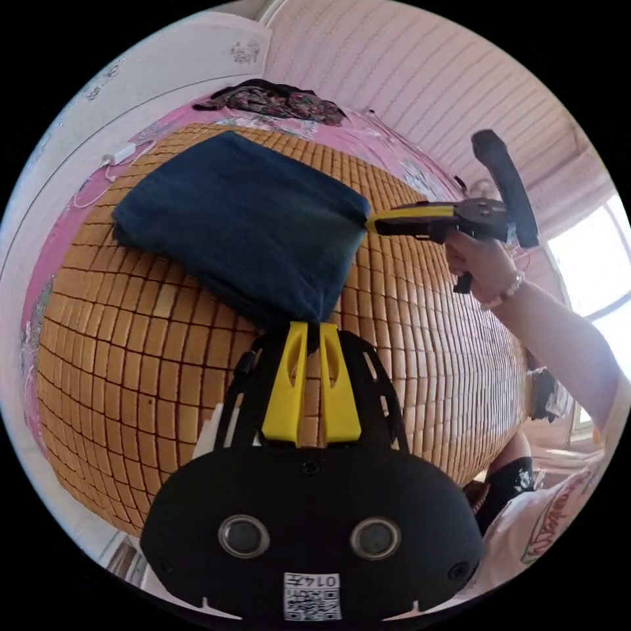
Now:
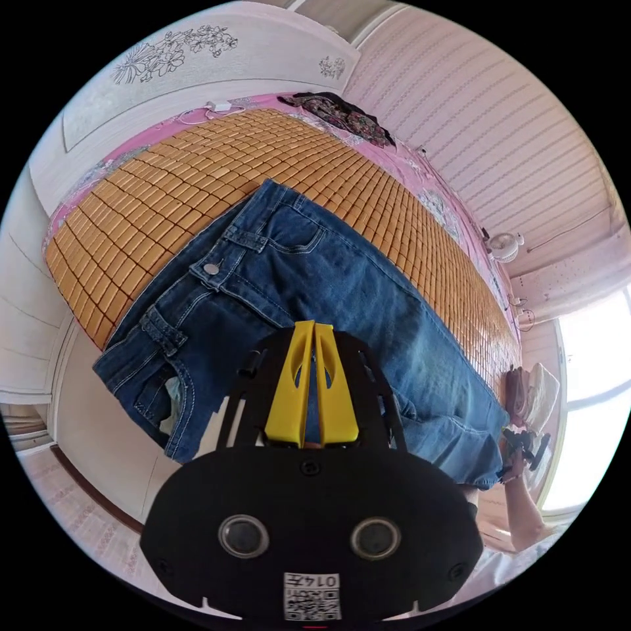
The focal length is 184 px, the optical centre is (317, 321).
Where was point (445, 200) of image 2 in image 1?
[419, 164]
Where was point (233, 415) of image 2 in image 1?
on the gripper
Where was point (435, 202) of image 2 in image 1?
[416, 175]
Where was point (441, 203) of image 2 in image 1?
[420, 172]
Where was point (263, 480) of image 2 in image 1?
on the gripper
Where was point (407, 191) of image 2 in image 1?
[394, 178]
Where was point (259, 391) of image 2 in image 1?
on the gripper
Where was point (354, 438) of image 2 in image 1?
on the gripper
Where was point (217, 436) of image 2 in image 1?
on the gripper
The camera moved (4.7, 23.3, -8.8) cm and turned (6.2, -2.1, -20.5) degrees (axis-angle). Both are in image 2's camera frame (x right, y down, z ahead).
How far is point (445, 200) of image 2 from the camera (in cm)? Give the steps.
In image 1: (419, 164)
Lens distortion: too large to triangulate
Estimated depth: about 86.6 cm
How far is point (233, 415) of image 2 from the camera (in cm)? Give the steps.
In image 1: it moves with the camera, so can't triangulate
Estimated depth: about 6.5 cm
